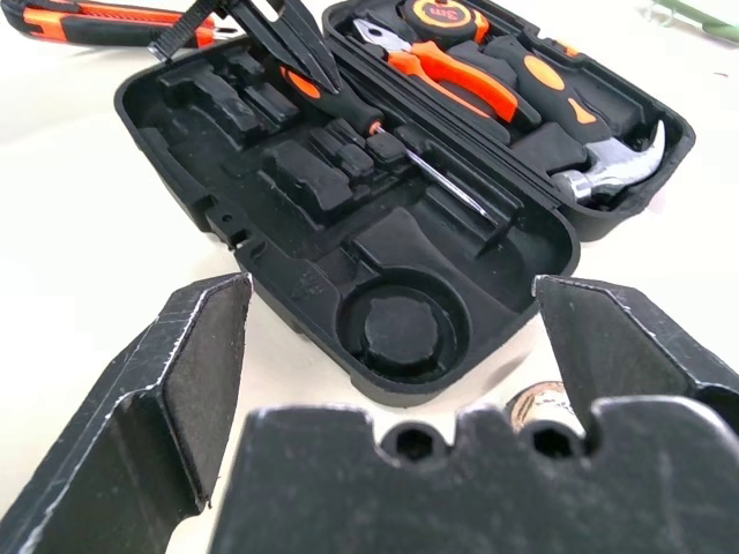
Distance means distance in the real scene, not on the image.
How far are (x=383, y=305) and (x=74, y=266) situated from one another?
0.15 metres

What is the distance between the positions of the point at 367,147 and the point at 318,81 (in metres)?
0.06

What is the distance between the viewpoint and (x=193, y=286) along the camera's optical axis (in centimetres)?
8.2

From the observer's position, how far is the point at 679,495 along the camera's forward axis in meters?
0.04

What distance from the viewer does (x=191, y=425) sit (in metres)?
0.07

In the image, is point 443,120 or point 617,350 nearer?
point 617,350

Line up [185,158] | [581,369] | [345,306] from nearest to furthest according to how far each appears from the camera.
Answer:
[581,369]
[345,306]
[185,158]

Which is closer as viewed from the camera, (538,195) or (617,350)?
(617,350)

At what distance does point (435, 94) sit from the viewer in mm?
277

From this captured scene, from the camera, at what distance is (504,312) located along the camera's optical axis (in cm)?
20.1

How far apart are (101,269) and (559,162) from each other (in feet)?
0.83

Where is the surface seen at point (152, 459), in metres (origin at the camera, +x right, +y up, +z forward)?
(-0.029, -0.025, 0.062)

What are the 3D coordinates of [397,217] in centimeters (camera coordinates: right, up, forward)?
(1.6, 2.9, 22.5)

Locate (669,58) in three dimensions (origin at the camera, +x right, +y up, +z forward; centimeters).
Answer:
(23.4, 16.7, 34.6)

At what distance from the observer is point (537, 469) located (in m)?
0.05

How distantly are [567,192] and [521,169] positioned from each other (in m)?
0.03

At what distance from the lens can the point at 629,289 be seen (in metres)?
0.08

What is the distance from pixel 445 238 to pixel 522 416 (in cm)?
10.3

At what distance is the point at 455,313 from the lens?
205mm

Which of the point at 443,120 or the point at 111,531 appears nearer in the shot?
the point at 111,531

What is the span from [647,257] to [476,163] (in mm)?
111

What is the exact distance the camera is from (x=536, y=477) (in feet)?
0.15

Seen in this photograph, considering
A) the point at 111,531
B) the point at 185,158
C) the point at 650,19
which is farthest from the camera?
the point at 650,19
